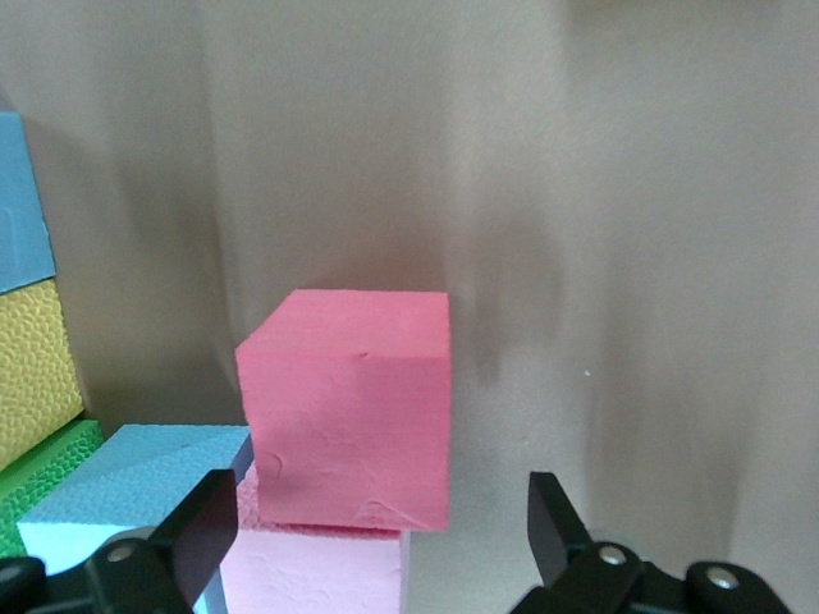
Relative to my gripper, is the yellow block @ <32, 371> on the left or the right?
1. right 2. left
2
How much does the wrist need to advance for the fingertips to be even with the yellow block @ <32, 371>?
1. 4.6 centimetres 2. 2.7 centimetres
2
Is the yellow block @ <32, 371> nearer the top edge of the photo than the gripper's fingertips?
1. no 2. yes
2
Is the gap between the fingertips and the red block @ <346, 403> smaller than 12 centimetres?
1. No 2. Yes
2
